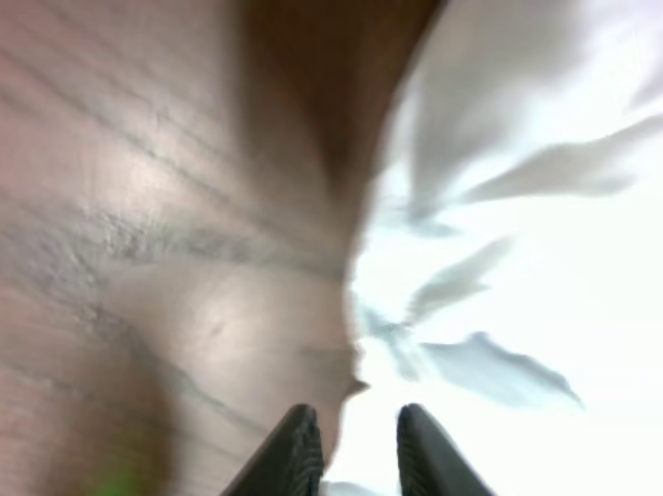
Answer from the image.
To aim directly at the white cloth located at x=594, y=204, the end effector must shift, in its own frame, up.
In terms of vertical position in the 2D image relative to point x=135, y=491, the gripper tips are further up.
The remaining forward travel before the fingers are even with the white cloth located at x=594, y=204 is 5.8 cm.
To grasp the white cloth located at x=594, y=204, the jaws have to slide right.
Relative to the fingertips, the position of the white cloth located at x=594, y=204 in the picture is higher.
